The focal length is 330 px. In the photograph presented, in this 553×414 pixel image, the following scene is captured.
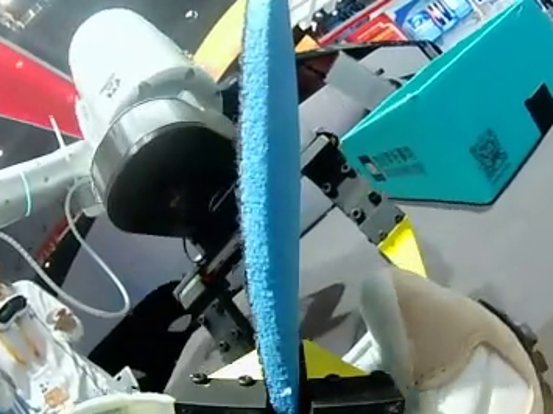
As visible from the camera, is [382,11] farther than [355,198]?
Yes

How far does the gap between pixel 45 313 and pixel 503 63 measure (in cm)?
142.7

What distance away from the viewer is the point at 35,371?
0.85 m

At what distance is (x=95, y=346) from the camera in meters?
2.31

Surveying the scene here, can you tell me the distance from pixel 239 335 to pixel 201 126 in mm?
115

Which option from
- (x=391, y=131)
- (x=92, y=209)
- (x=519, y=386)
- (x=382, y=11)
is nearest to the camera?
(x=519, y=386)

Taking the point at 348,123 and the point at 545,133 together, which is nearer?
the point at 545,133

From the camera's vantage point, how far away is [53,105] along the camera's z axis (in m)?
5.15

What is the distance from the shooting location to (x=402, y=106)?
1.032 feet

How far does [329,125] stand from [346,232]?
207.8cm

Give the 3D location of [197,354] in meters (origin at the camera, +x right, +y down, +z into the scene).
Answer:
(-0.183, 0.331, 0.682)

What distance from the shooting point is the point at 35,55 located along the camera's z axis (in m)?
4.35

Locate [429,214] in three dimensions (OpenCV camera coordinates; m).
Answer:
(0.200, 0.007, 0.403)

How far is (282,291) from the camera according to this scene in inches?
2.81

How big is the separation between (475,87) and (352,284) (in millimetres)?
282

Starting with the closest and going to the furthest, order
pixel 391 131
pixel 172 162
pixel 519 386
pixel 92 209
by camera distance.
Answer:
pixel 519 386 < pixel 172 162 < pixel 391 131 < pixel 92 209

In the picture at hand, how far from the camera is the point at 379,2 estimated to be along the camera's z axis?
6.46m

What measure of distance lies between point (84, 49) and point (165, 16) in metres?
7.06

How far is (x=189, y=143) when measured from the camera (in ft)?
0.47

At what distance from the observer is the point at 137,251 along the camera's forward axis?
8.413 ft

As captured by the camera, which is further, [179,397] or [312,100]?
[312,100]

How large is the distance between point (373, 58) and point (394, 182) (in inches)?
98.61

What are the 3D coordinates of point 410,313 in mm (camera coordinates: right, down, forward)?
(40, 32, 90)
